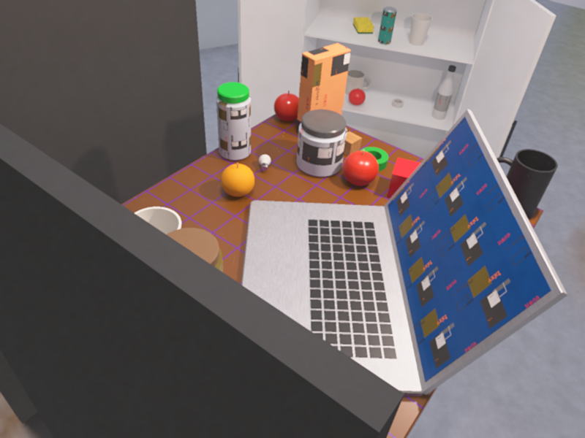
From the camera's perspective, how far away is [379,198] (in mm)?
904

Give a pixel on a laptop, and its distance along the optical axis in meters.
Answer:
[409,266], 0.730 meters

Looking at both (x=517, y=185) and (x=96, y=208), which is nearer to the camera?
(x=96, y=208)

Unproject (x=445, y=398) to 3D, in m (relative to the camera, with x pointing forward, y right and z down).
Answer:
(1.509, 0.469, 0.550)

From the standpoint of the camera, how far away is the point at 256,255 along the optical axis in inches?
30.09

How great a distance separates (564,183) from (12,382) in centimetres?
239.3

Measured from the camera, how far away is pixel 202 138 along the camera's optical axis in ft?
4.754

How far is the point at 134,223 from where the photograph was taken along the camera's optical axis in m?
0.260

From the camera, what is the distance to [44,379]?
0.659 meters

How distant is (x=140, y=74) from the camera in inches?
45.85

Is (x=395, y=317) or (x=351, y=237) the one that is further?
(x=351, y=237)

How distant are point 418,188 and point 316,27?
149.6 centimetres

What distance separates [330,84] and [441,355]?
58.7 centimetres

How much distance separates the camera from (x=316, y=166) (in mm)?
920

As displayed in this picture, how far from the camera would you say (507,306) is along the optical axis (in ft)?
1.747

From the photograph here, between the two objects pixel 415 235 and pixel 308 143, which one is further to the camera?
pixel 308 143

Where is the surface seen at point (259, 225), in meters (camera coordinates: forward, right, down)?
(0.815, -0.055, 0.010)

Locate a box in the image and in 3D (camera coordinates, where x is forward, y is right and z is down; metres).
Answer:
(323,79), at (0.959, 0.060, -0.271)

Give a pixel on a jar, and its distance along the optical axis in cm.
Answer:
(321, 142), 88.5 cm

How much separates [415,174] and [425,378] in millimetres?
340

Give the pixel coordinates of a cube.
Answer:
(352,143)
